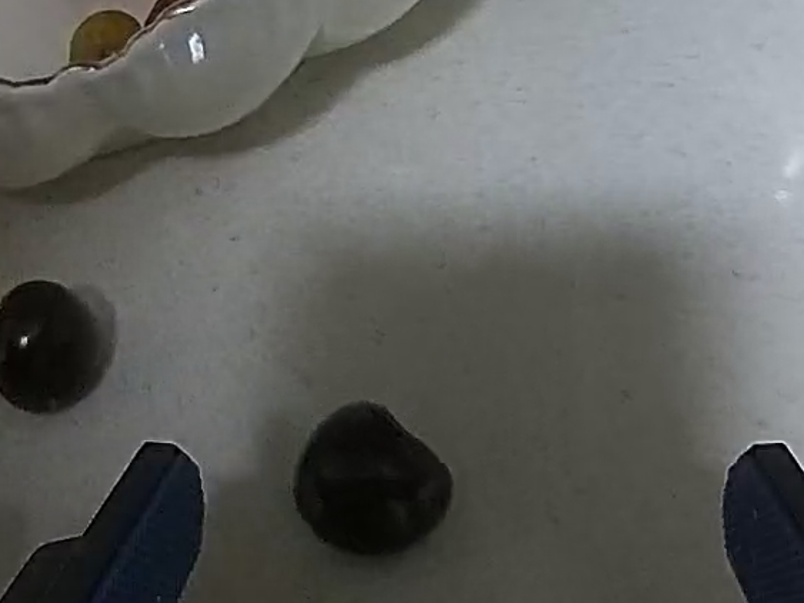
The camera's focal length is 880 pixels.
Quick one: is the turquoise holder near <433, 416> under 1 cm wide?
No turquoise holder visible.
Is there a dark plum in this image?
Yes.
